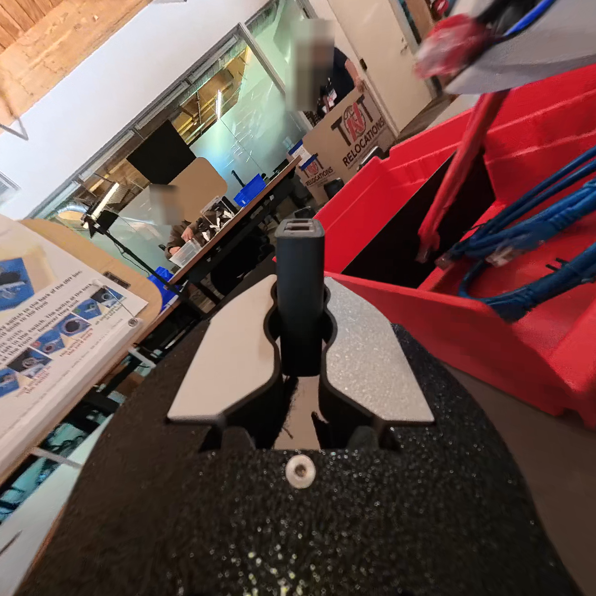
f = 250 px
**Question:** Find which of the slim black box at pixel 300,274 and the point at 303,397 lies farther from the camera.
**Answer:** The point at 303,397.

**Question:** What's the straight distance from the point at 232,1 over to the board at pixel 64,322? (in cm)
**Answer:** 456.6 cm.

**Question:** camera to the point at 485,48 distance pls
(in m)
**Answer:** 0.101 m.

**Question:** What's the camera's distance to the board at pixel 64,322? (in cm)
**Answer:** 33.7 cm.

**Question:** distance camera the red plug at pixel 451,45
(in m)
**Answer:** 0.094 m.

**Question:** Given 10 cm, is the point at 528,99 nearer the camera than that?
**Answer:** No.

